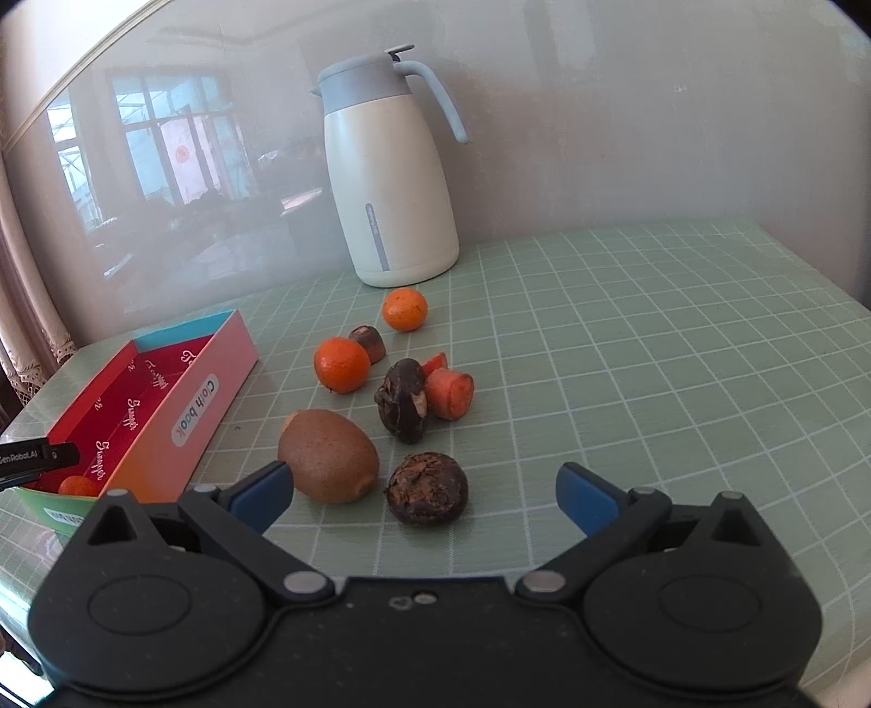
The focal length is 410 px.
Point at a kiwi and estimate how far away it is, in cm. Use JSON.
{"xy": [331, 458], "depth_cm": 19.9}
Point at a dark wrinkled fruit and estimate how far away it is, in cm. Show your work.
Position in the image: (428, 490)
Edge pixels: (386, 496), (467, 481)
Size in the image = √((467 - 386)² + (496 - 481)²) = 82 px
Actual size ≈ 4.0 cm
Depth = focal length · actual size / size in the image = 410 · 4.0 / 82 = 20.0 cm
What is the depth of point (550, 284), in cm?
38.1
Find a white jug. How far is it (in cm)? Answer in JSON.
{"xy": [391, 197], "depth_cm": 39.6}
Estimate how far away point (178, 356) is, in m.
0.40
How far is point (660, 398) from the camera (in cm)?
22.7
